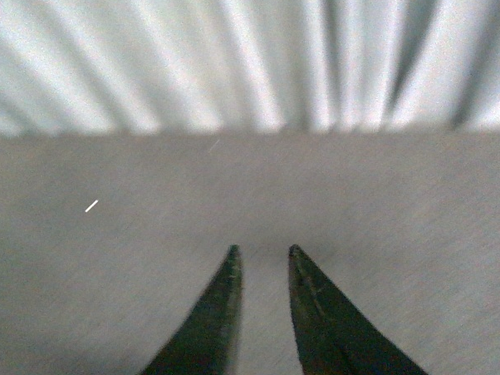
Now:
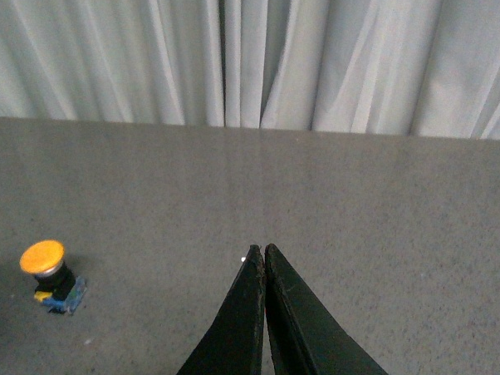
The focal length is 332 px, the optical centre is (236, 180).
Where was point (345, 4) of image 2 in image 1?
out of view
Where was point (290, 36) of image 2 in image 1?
[448, 7]
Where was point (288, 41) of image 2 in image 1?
[443, 14]
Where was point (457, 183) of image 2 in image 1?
out of view
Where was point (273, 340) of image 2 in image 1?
on the gripper
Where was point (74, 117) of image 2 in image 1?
[153, 126]
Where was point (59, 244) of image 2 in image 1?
out of view
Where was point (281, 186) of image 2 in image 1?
[437, 248]
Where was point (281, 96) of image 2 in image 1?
[420, 88]
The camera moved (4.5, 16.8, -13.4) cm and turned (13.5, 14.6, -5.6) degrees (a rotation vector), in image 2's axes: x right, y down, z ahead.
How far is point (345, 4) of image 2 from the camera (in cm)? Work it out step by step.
In image 1: out of view, so can't triangulate
Depth by eye ≈ 50.0 cm
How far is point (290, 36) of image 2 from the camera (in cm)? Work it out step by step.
In image 1: (448, 7)
Lens distortion: small
Without the rotation = (448, 7) rotated by (-13.5, -14.6, 5.6) degrees = (342, 124)
Parallax in y = 124 - 36 = 88 px
Pixels from centre = 124 - 180 = -56 px
Depth = (focal length * move down - pixels from centre * move ahead) / parallax = (332 * 16.8 - (-56) * (-13.4)) / 88 = (5577.6 - 750.4) / 88 = 4827.2 / 88 = 54.9 cm
